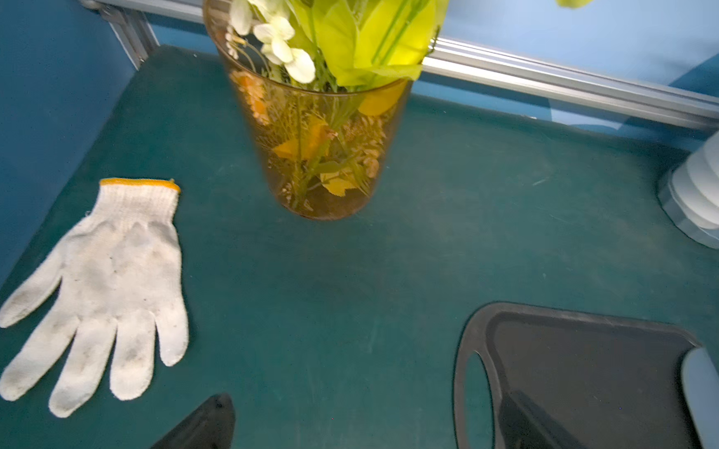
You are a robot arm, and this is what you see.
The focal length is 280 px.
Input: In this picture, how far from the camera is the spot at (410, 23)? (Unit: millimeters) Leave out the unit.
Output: 168
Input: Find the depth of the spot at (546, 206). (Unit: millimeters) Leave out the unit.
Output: 354
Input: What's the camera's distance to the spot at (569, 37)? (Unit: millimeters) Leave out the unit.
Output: 353
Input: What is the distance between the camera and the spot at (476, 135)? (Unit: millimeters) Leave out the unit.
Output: 393
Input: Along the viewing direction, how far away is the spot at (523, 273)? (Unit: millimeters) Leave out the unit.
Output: 311
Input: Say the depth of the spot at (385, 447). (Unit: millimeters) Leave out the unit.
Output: 230
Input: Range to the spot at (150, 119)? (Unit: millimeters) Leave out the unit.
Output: 347
